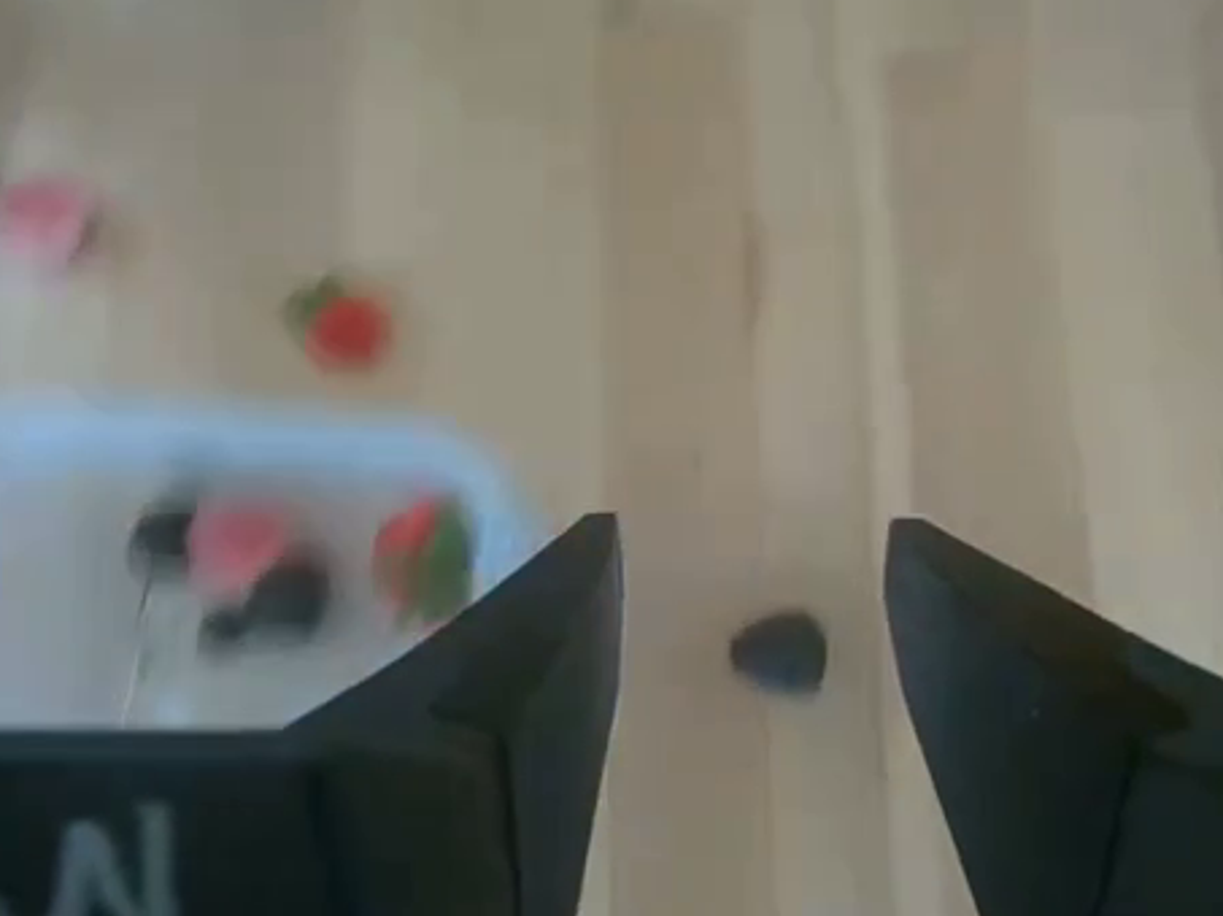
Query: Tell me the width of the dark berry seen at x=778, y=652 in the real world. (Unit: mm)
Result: Roughly 29 mm
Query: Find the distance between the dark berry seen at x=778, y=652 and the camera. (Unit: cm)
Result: Roughly 25.0 cm
